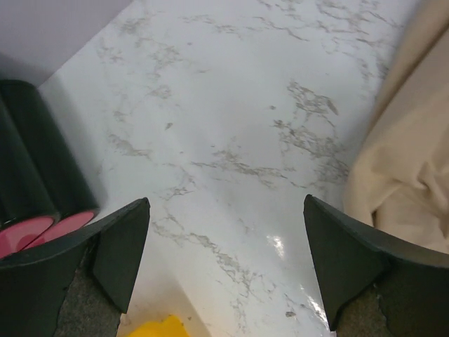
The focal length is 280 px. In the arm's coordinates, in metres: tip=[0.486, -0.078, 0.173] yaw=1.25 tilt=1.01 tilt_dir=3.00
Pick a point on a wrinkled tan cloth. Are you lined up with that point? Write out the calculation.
Wrinkled tan cloth: pixel (396, 193)
Spot straight below the gripper: (267, 201)
Offset right in the picture ≈ 0.124 m
Offset up in the picture ≈ 0.007 m
Picture right, in the arm's axes = (cos(yaw), sin(yaw)) = (cos(1.25), sin(1.25)) = (0.315, 0.949)
Picture up, in the arm's axes = (-sin(yaw), cos(yaw)) = (-0.949, 0.315)
Move = offset right × picture right + offset up × picture up = 0.124 × (0.315, 0.949) + 0.007 × (-0.949, 0.315) = (0.032, 0.120) m
Target = tip + move = (0.486, -0.078) + (0.032, 0.120) = (0.518, 0.042) m
Length of the move = √(0.032² + 0.120²) = 0.124 m
Lined up (within 0.02 m)? 0.124 ≥ 0.02, so no
